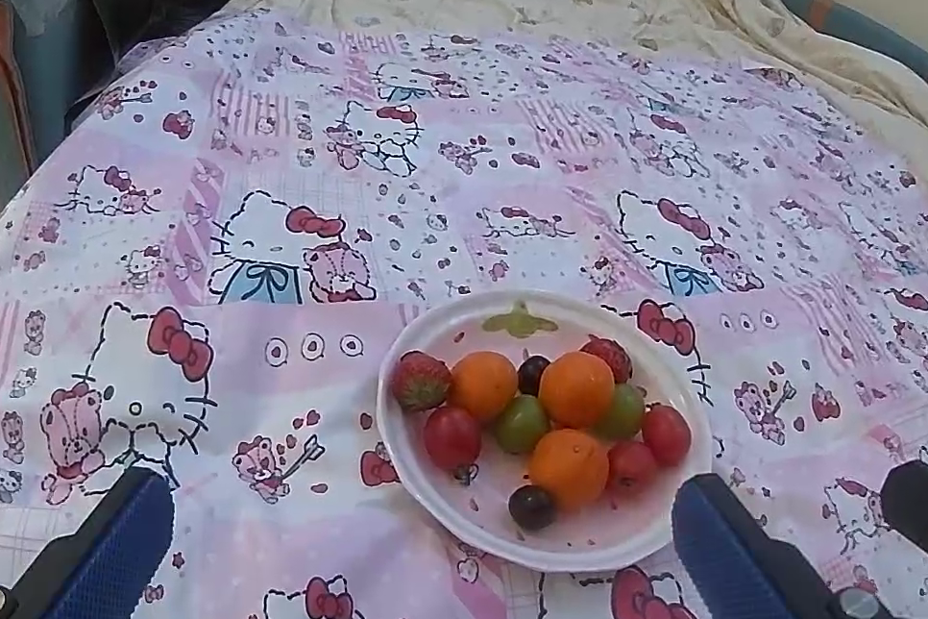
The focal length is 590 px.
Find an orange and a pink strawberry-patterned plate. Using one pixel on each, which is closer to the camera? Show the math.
Orange: at (569, 462), depth ≈ 29.0 cm
Pink strawberry-patterned plate: at (515, 324), depth ≈ 39.2 cm
Compare the depths: 29.0 < 39.2
Closer: orange
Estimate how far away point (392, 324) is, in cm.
37.1
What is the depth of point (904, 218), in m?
0.593
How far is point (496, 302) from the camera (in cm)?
39.0
